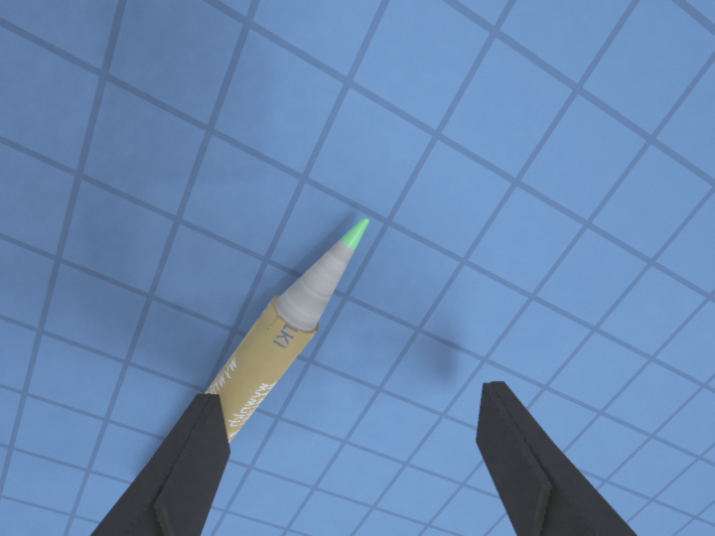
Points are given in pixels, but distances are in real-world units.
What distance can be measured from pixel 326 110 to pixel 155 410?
110 mm

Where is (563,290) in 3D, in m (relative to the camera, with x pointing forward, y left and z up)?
(0.107, -0.064, -0.007)

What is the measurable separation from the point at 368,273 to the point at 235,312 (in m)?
0.042

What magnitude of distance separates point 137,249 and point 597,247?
0.133 m

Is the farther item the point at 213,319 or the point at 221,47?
the point at 213,319

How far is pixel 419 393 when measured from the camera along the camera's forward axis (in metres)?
0.118

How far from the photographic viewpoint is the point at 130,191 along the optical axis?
0.299 ft

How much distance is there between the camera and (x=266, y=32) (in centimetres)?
8.0

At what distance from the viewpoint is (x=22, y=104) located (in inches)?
3.27

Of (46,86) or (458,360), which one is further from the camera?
(458,360)

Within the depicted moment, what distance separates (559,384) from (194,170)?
5.26 inches

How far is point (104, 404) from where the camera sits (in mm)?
115

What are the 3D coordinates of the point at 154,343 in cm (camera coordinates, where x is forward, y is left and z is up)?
(10.7, 6.3, -2.4)

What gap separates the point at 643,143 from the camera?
0.302 ft

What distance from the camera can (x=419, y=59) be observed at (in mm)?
83

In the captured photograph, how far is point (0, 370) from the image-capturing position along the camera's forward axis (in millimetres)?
108
